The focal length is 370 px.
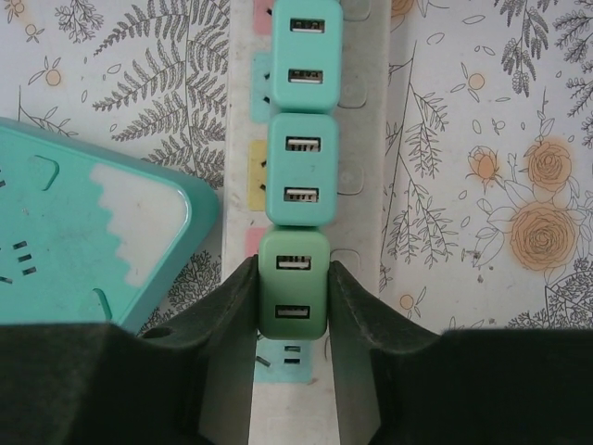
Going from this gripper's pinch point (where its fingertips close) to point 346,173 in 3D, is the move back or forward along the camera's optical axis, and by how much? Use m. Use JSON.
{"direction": "forward", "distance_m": 0.027}

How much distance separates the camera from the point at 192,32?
200mm

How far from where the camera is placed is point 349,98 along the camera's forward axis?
0.574 ft

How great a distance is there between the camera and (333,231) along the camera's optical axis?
0.177 metres

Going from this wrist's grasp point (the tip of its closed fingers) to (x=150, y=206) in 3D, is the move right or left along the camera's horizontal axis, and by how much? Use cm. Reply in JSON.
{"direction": "left", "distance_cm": 6.2}

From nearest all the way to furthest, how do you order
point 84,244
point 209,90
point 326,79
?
point 326,79, point 84,244, point 209,90

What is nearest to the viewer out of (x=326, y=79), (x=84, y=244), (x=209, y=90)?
(x=326, y=79)

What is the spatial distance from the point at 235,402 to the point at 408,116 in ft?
0.585

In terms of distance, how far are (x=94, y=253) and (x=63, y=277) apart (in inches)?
0.80

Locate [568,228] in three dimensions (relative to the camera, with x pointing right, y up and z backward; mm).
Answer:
(159, -4, -213)

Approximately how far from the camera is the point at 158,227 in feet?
0.512

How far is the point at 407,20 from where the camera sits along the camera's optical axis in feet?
0.672

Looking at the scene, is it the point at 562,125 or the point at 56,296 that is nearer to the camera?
the point at 56,296

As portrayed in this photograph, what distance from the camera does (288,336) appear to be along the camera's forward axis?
131 mm

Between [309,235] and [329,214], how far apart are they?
0.010 m

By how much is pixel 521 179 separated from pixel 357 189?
0.352 feet

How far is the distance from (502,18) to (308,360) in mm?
218

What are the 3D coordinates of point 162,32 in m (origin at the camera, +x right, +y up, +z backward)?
(-0.075, 0.104, -0.200)

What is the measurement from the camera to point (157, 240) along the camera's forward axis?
157mm

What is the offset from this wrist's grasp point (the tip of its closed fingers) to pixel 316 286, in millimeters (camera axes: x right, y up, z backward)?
(8, -4, 19)

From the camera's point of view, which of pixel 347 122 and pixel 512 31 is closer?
pixel 347 122

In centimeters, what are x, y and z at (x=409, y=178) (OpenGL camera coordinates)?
(6.3, 2.4, -20.8)

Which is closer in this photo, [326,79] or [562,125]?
[326,79]

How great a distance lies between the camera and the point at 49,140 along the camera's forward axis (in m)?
0.162

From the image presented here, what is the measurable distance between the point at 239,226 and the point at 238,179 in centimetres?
2.3

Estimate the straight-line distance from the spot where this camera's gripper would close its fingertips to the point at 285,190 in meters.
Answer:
0.036

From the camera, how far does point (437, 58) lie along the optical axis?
20.6cm
